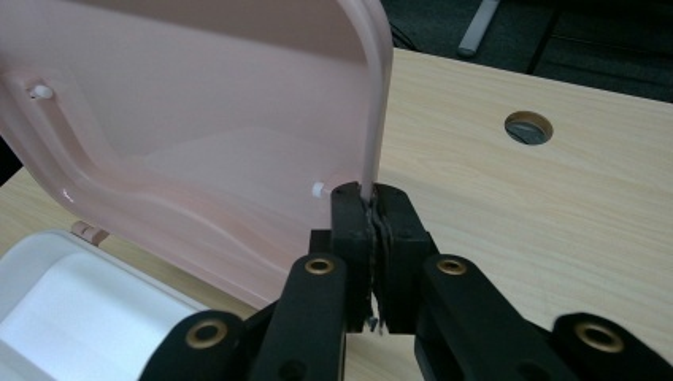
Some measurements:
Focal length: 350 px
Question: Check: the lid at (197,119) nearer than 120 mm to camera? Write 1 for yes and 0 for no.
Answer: 0

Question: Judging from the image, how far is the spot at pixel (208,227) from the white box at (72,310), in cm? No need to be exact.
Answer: Just about 11 cm.

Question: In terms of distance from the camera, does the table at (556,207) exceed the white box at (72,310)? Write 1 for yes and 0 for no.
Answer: 1

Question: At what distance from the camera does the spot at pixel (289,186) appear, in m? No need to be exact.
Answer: It's 0.17 m away.

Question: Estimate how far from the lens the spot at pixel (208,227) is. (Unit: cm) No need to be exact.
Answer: Maybe 20 cm.

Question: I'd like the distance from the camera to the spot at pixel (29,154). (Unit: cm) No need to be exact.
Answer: It's about 20 cm away.

